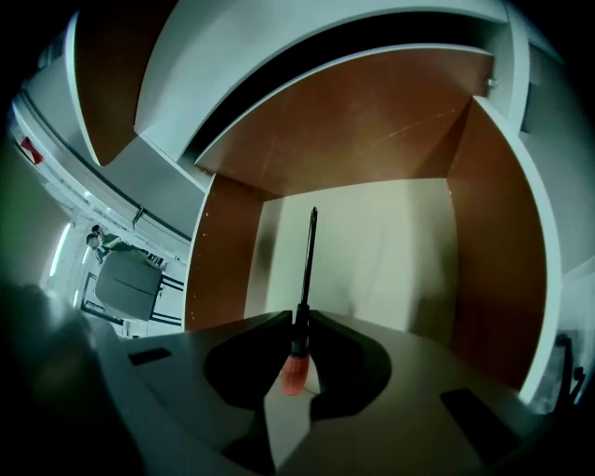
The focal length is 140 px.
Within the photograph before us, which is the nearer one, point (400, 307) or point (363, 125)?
point (363, 125)

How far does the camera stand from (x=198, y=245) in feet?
0.503

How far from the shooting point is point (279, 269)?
0.609 feet

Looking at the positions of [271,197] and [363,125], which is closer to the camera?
[363,125]

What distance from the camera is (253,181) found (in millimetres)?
181

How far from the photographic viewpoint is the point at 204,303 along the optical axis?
0.155m

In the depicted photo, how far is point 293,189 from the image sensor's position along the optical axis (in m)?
0.189

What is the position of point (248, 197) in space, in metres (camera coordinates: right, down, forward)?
(-0.082, -0.067, 0.211)

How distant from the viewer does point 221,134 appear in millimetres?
103

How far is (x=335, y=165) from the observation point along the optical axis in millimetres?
132

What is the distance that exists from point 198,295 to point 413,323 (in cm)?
23.8

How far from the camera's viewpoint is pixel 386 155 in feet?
0.342

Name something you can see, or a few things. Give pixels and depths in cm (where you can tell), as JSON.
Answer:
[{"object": "screwdriver", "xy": [300, 316], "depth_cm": 10.1}, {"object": "open drawer", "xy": [482, 271]}]

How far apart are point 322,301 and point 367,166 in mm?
149

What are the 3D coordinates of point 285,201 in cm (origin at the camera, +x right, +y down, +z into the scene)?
(-2.2, -5.9, 20.9)

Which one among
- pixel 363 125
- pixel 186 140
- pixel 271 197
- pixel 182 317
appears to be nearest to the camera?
pixel 363 125

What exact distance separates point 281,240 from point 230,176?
11.5 cm

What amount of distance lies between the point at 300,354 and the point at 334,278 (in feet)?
0.263
